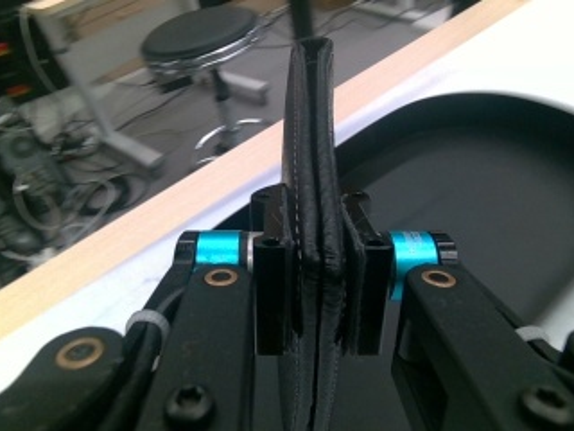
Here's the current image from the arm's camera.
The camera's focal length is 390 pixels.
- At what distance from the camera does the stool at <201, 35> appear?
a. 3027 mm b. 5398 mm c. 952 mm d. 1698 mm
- c
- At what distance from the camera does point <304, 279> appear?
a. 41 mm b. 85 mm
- b
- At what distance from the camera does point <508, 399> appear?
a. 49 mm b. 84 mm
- a
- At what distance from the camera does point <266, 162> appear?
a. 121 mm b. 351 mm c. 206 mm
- b
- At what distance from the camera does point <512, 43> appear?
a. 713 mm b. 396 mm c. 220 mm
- b
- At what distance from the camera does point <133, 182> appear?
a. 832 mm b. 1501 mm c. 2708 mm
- b
